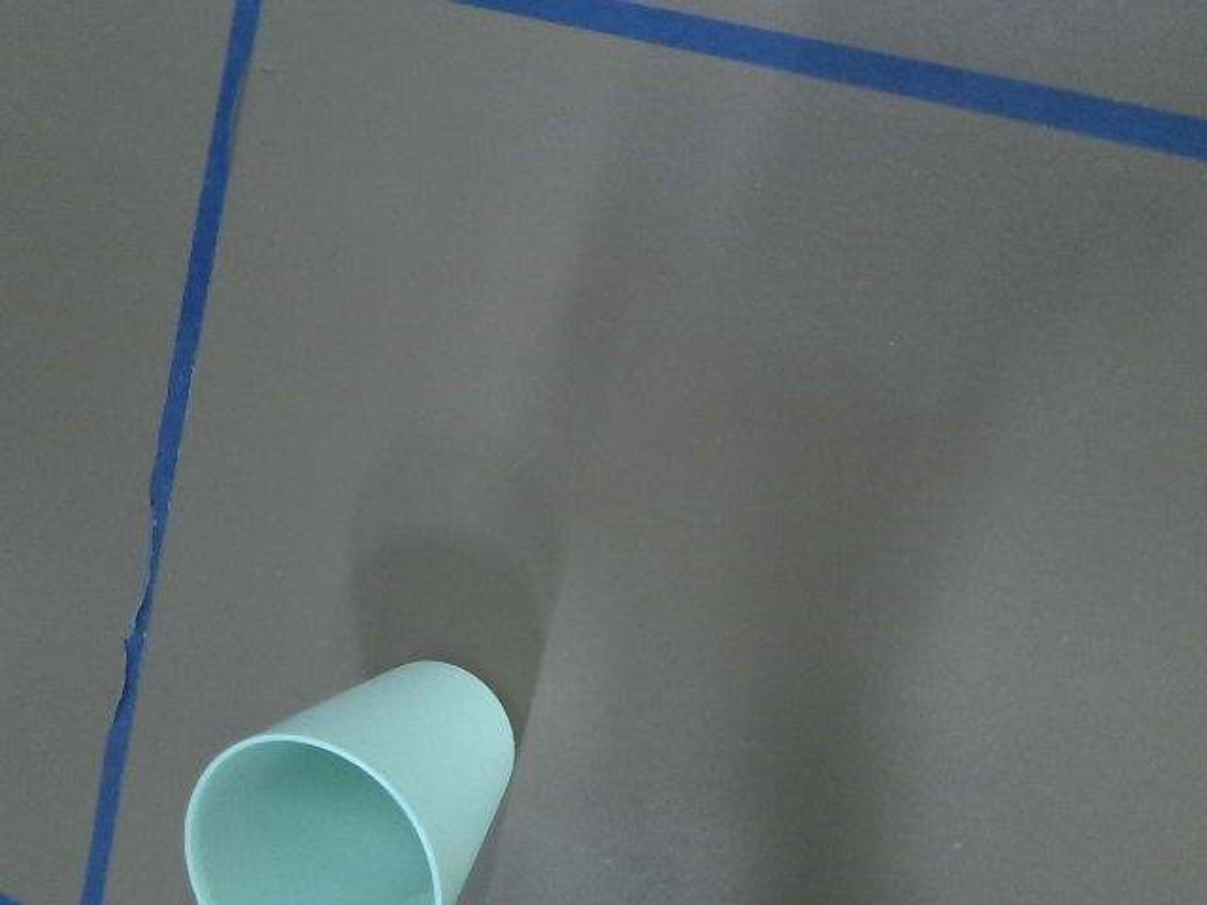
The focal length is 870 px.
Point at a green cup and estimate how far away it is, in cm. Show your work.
Pixel: (363, 802)
Opposite edges: (198, 783), (506, 783)
Apparent span = 506 − 198 = 308 px
Real span ≈ 9.2 cm
Distance = focal length × real span ÷ apparent span = 870 × 9.2 ÷ 308 = 26.0 cm
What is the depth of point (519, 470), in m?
0.288
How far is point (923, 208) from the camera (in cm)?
24.7
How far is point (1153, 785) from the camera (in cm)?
25.1
